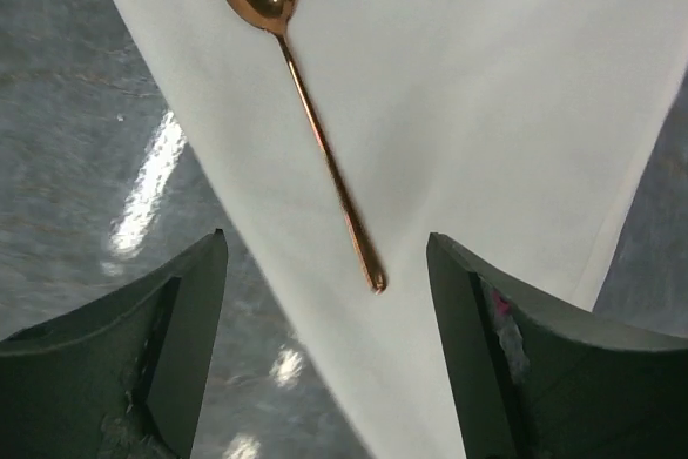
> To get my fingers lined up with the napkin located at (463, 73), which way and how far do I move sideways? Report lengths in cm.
right by 7.4 cm
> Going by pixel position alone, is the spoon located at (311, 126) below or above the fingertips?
above
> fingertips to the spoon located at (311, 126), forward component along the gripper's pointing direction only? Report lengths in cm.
about 10.6 cm
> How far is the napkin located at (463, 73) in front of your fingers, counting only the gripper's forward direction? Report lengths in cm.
about 12.4 cm
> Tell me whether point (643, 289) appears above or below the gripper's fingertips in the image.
below
